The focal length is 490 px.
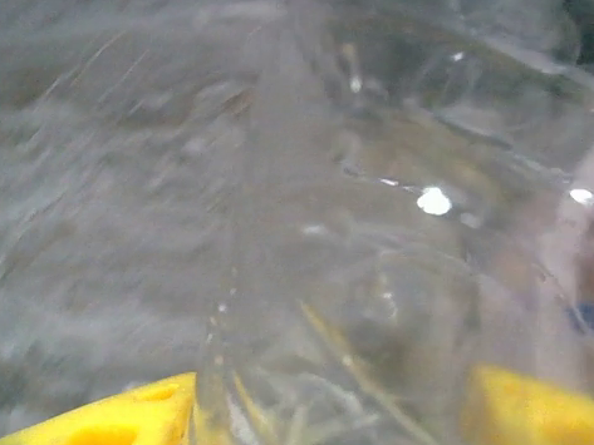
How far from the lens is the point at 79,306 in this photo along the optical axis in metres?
0.44

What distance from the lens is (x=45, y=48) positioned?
52.8 cm

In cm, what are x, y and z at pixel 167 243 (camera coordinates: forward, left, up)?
(45.9, 11.8, -1.9)

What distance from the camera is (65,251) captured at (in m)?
0.45

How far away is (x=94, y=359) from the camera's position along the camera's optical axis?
42.3 centimetres

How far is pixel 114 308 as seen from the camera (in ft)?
1.44

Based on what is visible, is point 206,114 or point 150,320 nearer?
point 150,320

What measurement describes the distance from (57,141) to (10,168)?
0.158 ft

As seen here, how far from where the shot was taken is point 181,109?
0.51m

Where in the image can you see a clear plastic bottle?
(423, 227)

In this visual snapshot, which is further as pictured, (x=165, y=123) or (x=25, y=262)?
(x=165, y=123)

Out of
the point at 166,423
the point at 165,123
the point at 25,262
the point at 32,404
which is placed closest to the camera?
the point at 166,423

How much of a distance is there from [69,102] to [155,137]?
3.77 inches

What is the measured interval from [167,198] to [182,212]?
2.1 cm

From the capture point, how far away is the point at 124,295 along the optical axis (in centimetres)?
44.2

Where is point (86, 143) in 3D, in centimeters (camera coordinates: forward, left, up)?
(49.1, 20.5, 7.7)

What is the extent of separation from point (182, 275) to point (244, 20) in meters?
0.29

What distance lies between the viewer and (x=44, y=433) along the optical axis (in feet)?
0.23
